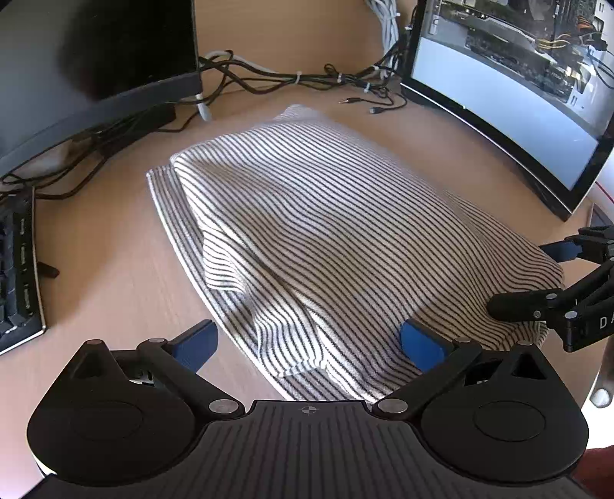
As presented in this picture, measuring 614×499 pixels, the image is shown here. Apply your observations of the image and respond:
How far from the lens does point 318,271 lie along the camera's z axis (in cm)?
14.2

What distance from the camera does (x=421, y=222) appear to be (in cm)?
16.6

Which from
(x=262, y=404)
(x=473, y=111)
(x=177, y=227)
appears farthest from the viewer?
(x=473, y=111)

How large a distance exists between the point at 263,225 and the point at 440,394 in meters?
0.12

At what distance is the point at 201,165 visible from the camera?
7.35 inches

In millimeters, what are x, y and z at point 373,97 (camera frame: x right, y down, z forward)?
(101, -256, 422)

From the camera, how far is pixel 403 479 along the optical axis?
1.44 inches

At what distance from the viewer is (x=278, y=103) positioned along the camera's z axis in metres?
0.37

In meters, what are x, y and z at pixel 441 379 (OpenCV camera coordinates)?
(0.036, 0.037, 0.068)

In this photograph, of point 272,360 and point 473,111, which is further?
point 473,111

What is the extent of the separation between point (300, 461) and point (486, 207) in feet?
1.01

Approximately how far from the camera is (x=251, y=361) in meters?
0.15

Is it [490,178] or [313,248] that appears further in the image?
[490,178]

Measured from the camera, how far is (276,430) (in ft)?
0.17

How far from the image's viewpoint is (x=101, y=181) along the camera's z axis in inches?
9.80

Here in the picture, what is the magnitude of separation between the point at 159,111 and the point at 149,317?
287 millimetres

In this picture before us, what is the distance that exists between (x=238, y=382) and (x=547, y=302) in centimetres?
17.7

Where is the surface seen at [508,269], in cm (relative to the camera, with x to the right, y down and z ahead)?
(13.8, 1.4, 16.6)

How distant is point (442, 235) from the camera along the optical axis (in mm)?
162

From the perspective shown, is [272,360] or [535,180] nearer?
[272,360]

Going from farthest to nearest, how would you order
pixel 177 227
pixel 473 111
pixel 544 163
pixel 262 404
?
pixel 473 111, pixel 544 163, pixel 177 227, pixel 262 404

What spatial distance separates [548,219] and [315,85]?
0.41 meters

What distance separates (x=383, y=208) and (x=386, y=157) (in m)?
0.06
